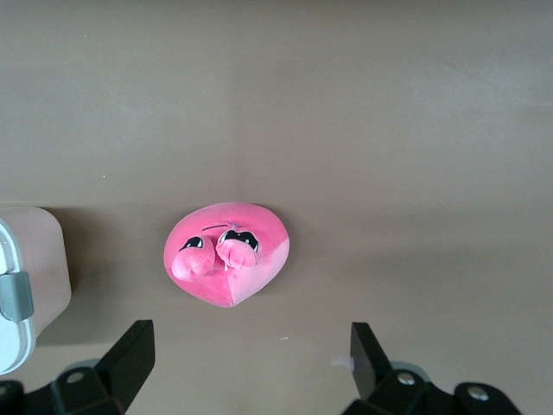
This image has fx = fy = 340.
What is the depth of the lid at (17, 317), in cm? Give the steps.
True span ≈ 17.5 cm
Edges: (17, 241), (17, 367)
Span in the image = 367 − 241 = 126 px
Depth = focal length × true span ÷ span in the image = 340 × 17.5 ÷ 126 = 47.2 cm
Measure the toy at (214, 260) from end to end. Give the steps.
True span ≈ 16.7 cm
Edges: (185, 291), (266, 209)
Span in the image = √((266 − 185)² + (291 − 209)²) = 115 px
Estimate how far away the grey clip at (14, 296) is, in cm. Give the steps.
True span ≈ 6.2 cm
Edges: (11, 273), (18, 320)
Span in the image = √((18 − 11)² + (320 − 273)²) = 48 px
Depth = focal length × true span ÷ span in the image = 340 × 6.2 ÷ 48 = 43.9 cm
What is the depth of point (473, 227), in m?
0.58
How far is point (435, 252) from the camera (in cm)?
58.3
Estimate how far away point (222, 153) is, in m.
0.55
